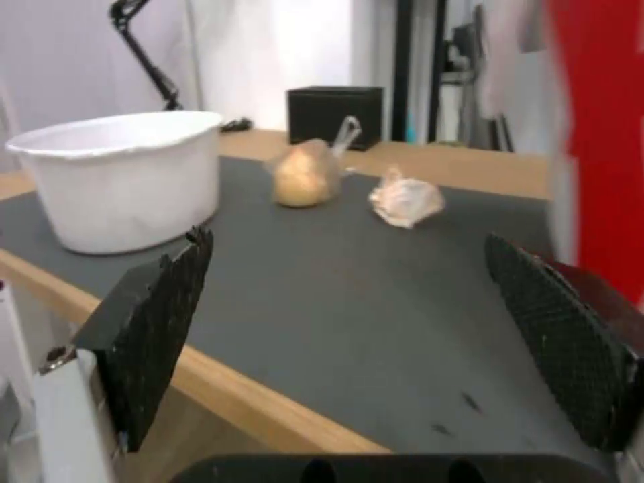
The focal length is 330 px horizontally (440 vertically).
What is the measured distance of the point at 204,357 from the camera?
0.762 feet

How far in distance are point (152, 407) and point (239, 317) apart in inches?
7.29

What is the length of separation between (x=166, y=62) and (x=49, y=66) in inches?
13.84

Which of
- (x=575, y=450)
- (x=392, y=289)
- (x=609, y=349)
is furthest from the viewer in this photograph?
(x=392, y=289)

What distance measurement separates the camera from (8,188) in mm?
548

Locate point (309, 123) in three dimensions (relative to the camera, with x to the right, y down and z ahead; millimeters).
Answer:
(-33, -203, 747)

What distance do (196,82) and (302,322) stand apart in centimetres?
95.8

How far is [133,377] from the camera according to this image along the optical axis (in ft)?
0.241

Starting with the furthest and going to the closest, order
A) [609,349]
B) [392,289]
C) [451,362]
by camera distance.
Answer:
[392,289] → [451,362] → [609,349]

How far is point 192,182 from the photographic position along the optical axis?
1.210 feet

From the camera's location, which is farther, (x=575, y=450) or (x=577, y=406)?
(x=575, y=450)

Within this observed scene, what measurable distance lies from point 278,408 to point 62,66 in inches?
49.46

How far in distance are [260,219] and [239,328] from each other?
16.8cm

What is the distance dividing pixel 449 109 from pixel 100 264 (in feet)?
5.698

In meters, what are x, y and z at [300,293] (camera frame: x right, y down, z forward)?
(-0.021, 0.034, 0.288)

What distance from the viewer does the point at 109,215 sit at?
0.326 meters

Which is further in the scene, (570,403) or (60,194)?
(60,194)

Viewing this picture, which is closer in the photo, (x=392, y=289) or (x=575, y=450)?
(x=575, y=450)

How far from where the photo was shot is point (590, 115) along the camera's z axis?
6.49 inches

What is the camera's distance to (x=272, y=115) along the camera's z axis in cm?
94.5

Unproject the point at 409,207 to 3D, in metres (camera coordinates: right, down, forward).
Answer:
(0.101, -0.031, 0.385)

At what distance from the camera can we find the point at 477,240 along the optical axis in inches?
13.97

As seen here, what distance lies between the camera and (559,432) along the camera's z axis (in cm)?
18.1
